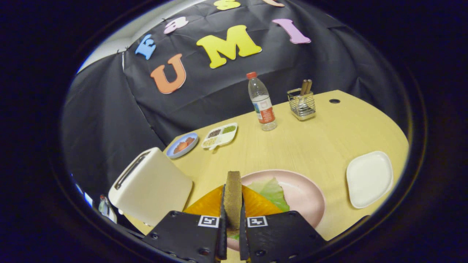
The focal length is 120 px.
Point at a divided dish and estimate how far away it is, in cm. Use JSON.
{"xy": [220, 136], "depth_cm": 49.7}
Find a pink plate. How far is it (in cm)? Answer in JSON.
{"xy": [304, 193], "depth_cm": 15.8}
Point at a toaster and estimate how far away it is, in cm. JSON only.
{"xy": [151, 188], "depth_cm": 16.4}
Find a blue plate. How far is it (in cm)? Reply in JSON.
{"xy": [182, 145], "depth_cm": 54.1}
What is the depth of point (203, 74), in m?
0.67
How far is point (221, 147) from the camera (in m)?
0.44
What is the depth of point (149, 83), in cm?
68.3
